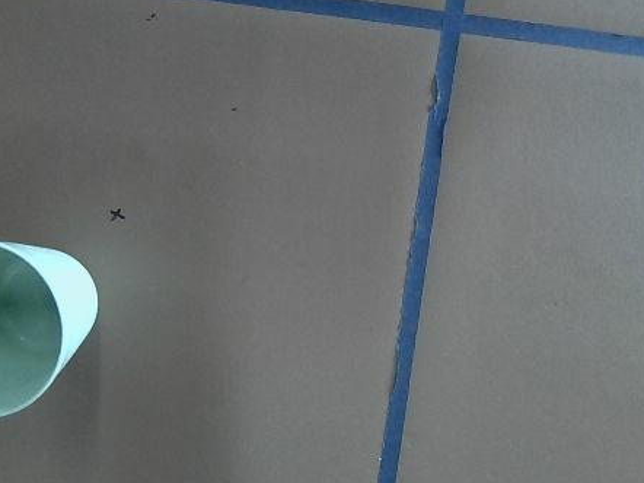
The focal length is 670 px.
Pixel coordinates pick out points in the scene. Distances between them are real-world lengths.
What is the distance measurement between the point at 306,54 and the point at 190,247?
120 millimetres

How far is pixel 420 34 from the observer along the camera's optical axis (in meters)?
0.361

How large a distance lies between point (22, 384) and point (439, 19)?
278 millimetres

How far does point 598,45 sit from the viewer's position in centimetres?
36.5

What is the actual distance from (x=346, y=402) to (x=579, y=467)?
136 millimetres

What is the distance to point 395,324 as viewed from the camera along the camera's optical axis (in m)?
0.370

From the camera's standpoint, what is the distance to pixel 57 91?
1.163 ft

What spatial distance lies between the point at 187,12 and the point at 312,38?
0.068m

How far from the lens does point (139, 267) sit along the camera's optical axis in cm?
36.2

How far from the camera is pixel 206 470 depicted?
14.55 inches

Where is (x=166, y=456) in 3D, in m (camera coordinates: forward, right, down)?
(0.368, -0.086, 0.118)

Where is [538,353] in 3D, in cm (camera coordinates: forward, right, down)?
(37.4, 11.9, 6.2)

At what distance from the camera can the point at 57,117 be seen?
355mm

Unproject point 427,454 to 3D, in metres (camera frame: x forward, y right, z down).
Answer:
(0.374, 0.059, 0.118)

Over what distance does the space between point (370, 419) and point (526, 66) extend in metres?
0.209

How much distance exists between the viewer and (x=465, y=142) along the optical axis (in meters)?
0.365

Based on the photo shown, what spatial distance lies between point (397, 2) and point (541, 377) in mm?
218

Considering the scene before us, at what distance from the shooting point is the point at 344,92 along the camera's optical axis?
36.1 cm
